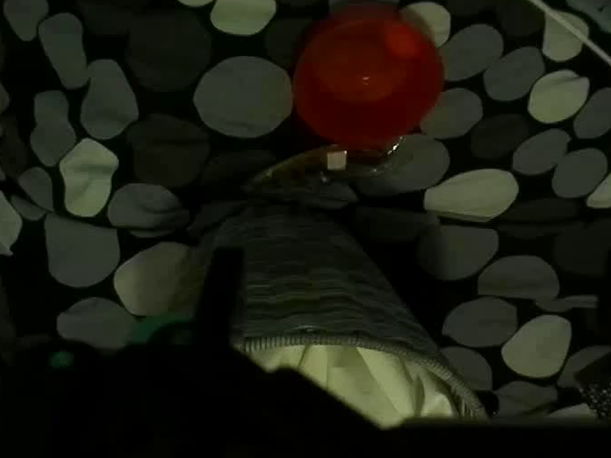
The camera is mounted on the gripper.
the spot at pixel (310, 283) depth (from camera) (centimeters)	47.6
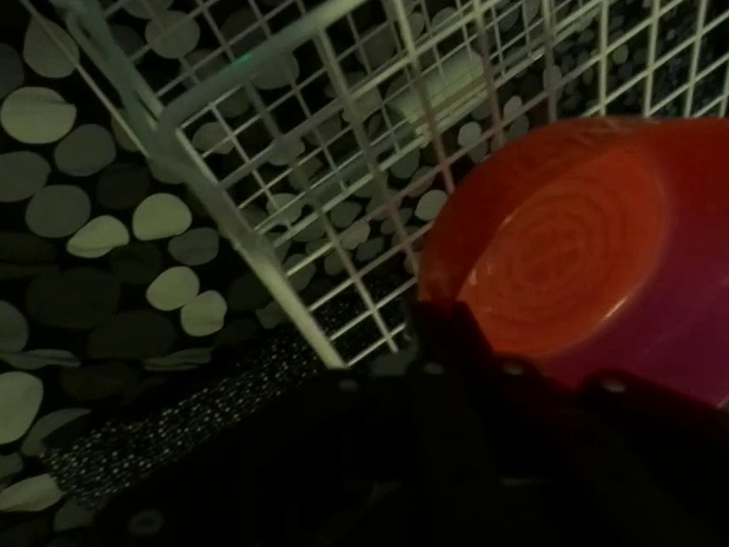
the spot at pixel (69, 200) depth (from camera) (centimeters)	52.9
